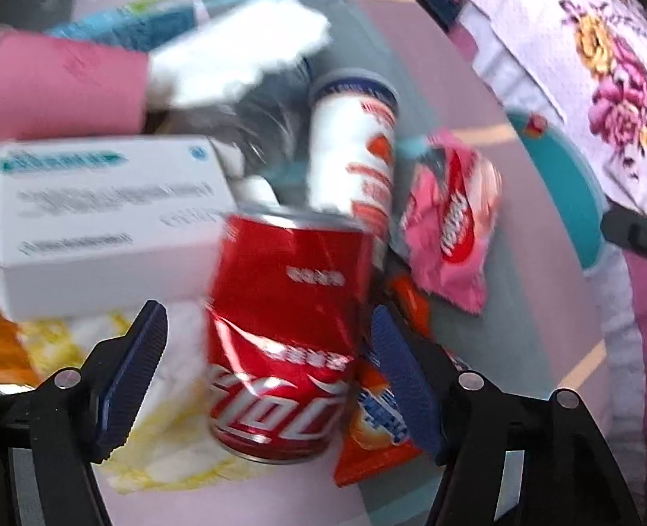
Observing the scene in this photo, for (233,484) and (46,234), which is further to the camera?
(233,484)

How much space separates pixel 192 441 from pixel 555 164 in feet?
1.775

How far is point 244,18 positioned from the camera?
6.42 inches

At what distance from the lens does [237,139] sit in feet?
0.566

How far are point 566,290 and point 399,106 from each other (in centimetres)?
19.9

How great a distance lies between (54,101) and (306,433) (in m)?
0.172

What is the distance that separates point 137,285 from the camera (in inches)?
5.01

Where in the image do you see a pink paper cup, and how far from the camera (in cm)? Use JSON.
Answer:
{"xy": [57, 91], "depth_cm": 11.5}

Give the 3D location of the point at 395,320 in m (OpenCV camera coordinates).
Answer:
(0.021, 0.016, 0.101)

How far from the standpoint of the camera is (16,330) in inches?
4.36

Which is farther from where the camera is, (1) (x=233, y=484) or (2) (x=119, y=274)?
(1) (x=233, y=484)

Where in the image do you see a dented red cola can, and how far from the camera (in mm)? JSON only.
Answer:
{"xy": [283, 336], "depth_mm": 122}

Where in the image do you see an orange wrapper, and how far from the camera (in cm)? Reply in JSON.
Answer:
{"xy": [371, 435], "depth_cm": 14.2}

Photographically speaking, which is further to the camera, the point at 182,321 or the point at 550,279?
the point at 550,279

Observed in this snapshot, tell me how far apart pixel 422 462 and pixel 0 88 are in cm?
28.1

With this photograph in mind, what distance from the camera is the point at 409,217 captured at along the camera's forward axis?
18.8cm

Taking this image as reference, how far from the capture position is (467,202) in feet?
0.657

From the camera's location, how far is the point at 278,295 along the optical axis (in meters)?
0.122

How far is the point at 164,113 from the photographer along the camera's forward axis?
0.526ft

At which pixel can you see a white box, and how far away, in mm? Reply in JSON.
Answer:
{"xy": [104, 217], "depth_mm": 119}

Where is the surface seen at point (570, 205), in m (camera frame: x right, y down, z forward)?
(0.366, -0.069, 0.442)
